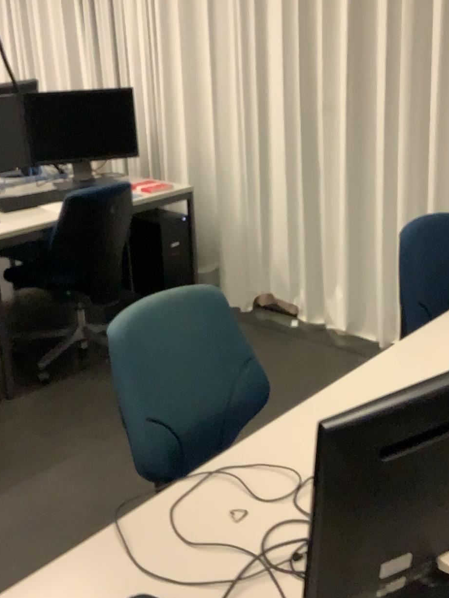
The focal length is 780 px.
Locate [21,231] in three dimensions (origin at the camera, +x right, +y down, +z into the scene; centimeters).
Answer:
(-86, -29, 334)

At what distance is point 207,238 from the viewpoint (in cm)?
436

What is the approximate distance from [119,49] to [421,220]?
2.66 m

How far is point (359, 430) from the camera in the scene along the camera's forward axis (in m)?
0.84

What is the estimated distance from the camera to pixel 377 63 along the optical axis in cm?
330

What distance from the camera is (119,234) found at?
3.52 m

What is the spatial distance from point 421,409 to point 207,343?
97cm

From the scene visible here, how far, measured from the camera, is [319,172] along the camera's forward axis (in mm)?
3700

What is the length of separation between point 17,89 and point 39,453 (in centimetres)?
192

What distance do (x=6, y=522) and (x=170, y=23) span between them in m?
2.67

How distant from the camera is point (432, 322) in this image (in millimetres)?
2216

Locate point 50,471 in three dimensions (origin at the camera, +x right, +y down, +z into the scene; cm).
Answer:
(-62, 61, 286)

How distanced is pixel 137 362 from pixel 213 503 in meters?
0.40

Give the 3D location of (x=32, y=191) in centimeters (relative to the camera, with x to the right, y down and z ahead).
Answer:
(-94, -53, 384)

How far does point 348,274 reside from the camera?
3.76 m

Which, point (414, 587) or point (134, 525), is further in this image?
point (134, 525)

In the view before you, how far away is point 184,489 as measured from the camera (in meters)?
1.40

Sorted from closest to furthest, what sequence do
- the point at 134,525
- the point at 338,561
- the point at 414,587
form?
the point at 338,561 → the point at 414,587 → the point at 134,525

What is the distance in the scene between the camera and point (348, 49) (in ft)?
11.1

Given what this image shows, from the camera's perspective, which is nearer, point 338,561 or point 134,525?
point 338,561

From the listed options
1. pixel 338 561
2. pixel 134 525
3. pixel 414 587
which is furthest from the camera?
pixel 134 525

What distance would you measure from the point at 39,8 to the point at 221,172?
5.41ft
